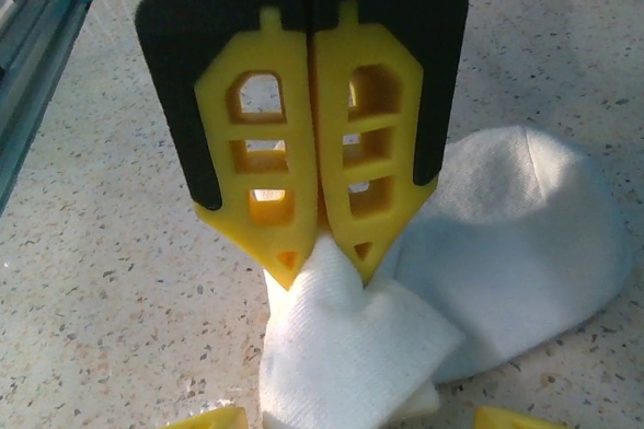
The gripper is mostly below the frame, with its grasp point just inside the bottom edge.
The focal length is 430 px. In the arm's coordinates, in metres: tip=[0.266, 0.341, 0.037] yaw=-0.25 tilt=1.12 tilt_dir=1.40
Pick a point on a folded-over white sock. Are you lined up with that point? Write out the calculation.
Folded-over white sock: pixel (354, 352)
Going straight down, the gripper lands at: (358, 426)
Offset right in the image ~ 0.001 m
Offset up in the image ~ 0.011 m
Image right, in the arm's axes = (cos(yaw), sin(yaw)) = (cos(-0.25), sin(-0.25)) = (0.969, -0.247)
Image up, in the arm's axes = (-sin(yaw), cos(yaw)) = (0.247, 0.969)
Move = offset right * image right + offset up * image up = 0.001 * (0.969, -0.247) + 0.011 * (0.247, 0.969) = (0.004, 0.010) m
Target = tip + move = (0.266, 0.341) + (0.004, 0.010) = (0.270, 0.351) m
Distance to move = sqrt(0.004**2 + 0.010**2) = 0.011 m
Lined up (within 0.02 m)? 0.011 < 0.02, so yes
